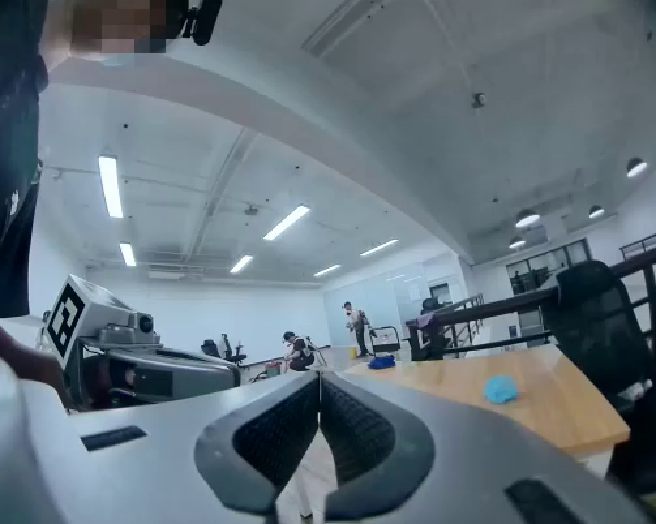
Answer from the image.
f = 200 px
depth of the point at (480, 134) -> 2.72 m
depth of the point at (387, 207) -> 5.24 m
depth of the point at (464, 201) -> 4.83 m
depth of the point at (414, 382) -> 0.80 m
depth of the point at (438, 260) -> 5.73 m
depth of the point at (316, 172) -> 3.53 m
